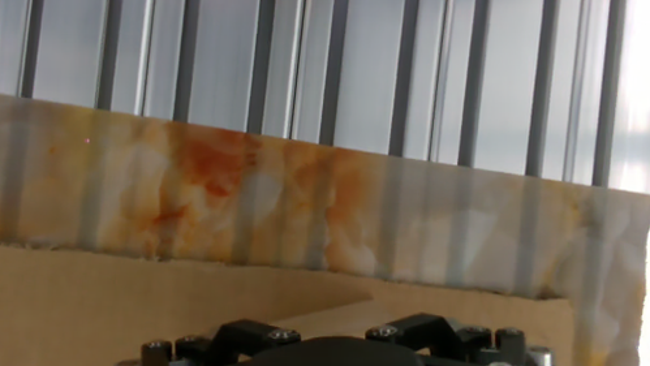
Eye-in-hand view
(1) Depth of pixel x=526, y=287 from the viewer (cm)? No need to be exact. Number only.
Solution: 34
(2) Could you estimate how far pixel x=295, y=254 is from the camera (cm)? No need to be exact. Number only.
Solution: 33
(3) how far away is pixel x=242, y=180 from the camera in this shot
I need it in cm. No need to be exact. Number only.
Solution: 32
(4) need distance pixel x=331, y=123 to pixel x=295, y=254
I need it in cm. No need to be exact. Number only.
Solution: 8
(5) Tell me how far into the scene pixel x=226, y=142 sits, measured from the camera. I need it in cm. No need to be exact. Number only.
Solution: 32
(6) Pixel x=331, y=123: more than 20 cm from the lens or not?
Solution: yes
(7) How far off is pixel x=69, y=84 from whoever took this picture (cm)? No need to be exact. Number only.
Solution: 32
(8) Next, the distance between pixel x=242, y=180 and pixel x=69, y=84. I need it in cm. No need to be exact. Number only.
Solution: 10
